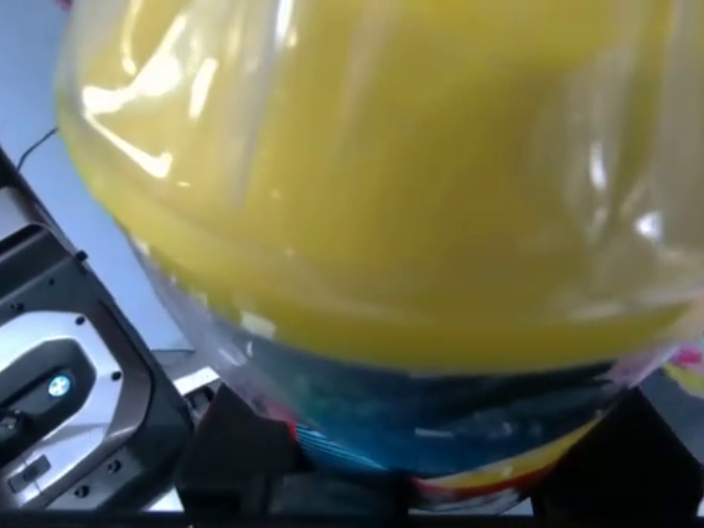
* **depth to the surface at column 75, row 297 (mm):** 437
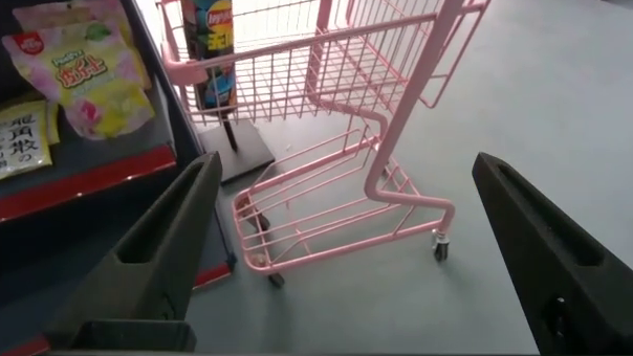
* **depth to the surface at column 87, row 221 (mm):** 1010
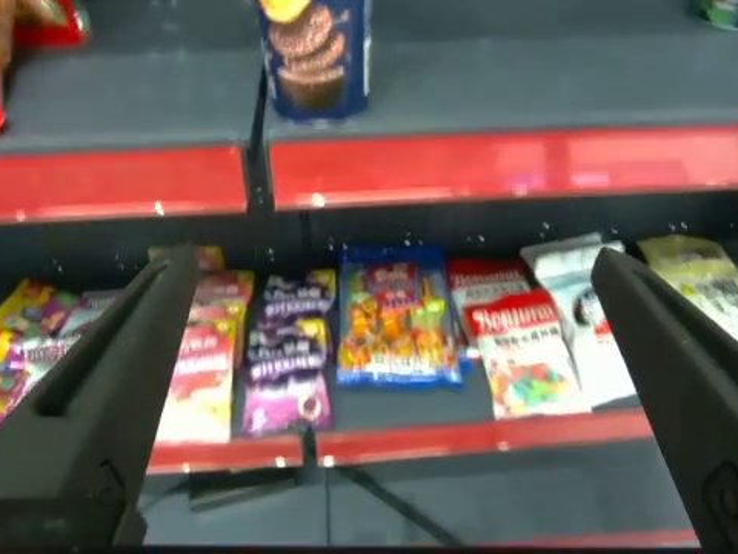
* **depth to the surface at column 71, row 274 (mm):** 790
